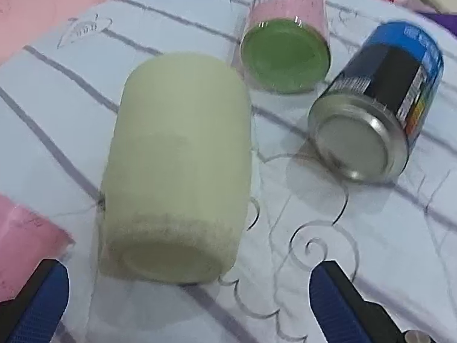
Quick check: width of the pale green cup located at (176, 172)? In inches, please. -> Around 2.8 inches, I'd say.
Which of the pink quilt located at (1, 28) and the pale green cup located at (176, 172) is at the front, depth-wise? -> The pale green cup sits closer.
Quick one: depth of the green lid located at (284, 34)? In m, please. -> 0.238 meters.
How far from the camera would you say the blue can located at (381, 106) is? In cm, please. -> Close to 17.2 centimeters.
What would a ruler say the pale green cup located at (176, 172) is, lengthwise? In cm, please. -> close to 12.2 centimeters
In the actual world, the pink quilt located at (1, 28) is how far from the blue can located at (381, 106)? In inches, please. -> It's about 37.9 inches.
